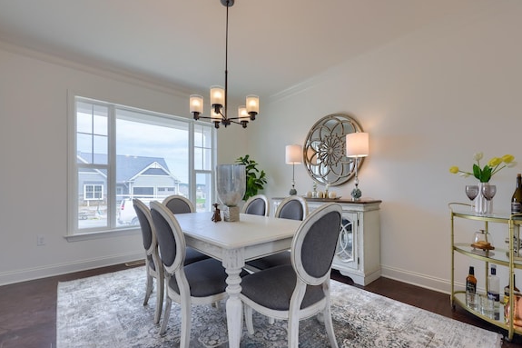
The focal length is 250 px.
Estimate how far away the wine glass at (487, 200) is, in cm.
194.2
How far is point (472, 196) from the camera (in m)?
2.049
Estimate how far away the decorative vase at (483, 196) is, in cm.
197.8
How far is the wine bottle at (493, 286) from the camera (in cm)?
199.8
